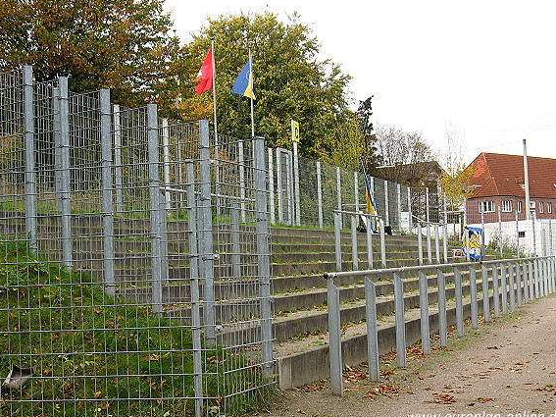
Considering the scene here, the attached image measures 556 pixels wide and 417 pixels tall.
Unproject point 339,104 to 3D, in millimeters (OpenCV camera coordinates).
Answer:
(3897, -6556, 46562)

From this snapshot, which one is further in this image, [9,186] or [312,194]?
[312,194]

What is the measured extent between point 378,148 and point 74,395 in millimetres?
56964

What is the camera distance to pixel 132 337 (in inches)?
271

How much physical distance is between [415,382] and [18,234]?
4826 mm

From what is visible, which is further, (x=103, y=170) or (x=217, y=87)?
(x=217, y=87)

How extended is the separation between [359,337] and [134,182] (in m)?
3.39

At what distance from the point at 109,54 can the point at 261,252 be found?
1577 cm

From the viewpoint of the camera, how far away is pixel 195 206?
6794 millimetres

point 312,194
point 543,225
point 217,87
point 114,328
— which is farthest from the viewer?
point 217,87

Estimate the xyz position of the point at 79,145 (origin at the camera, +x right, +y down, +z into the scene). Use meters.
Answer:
(-2.56, -0.81, 9.54)

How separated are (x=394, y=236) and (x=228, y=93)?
21.1m

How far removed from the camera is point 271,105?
43.7m

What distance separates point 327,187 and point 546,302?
22.1 feet

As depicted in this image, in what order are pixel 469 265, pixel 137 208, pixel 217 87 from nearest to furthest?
pixel 137 208 → pixel 469 265 → pixel 217 87

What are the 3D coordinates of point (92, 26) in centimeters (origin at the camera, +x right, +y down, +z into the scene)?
(-553, -545, 2210)

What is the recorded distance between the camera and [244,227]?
24.0ft

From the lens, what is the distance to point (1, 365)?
692 cm

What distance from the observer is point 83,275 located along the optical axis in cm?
791

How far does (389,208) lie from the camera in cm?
2598

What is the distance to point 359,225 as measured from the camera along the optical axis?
73.8ft

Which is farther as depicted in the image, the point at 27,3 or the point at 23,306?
the point at 27,3

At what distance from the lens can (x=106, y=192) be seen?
7.85 m
